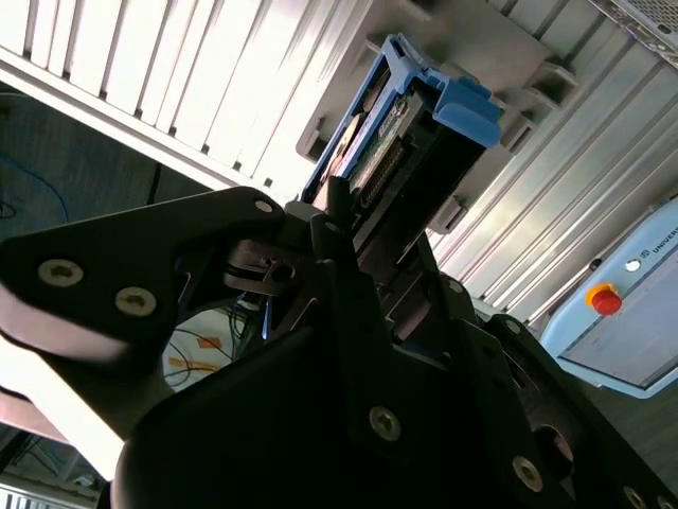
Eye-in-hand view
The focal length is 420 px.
- depth reading for the point at [269, 449]: 6.2cm
- depth gap the point at [214, 128] vs the point at [284, 239]: 35.1cm
- the point at [261, 183] / the point at [592, 62] distance: 36.7cm
- the point at [403, 466] camera range: 6.6cm
- the point at [261, 183] camera distance: 49.6cm
- the point at [592, 62] camera depth: 40.4cm
- spatial distance the point at [214, 128] to the point at [357, 375]: 44.4cm
- the point at [357, 375] camera depth: 7.5cm
